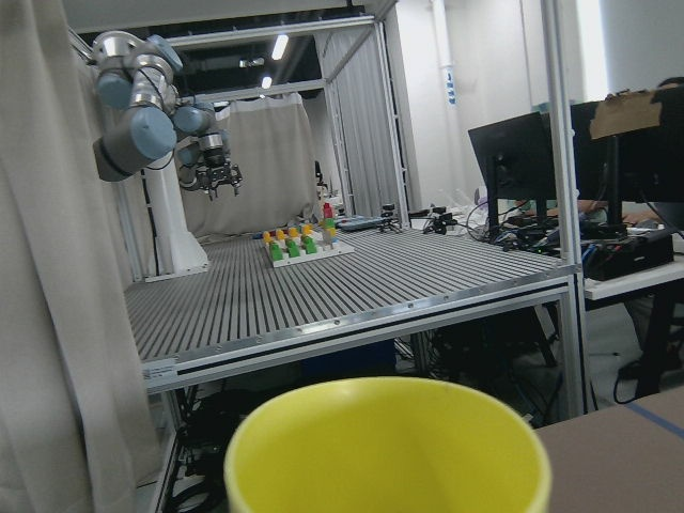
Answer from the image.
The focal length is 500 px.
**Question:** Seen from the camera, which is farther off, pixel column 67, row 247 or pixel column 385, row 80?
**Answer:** Pixel column 385, row 80.

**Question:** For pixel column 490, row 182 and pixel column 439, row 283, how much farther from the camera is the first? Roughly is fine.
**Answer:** Approximately 82 centimetres.

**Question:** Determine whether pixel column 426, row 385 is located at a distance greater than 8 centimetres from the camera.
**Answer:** Yep.

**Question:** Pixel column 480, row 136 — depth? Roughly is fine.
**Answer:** Approximately 205 centimetres.

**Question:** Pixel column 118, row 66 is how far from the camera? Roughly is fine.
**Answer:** Approximately 147 centimetres.

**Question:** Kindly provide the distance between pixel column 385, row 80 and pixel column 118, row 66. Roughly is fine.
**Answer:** Approximately 109 centimetres.

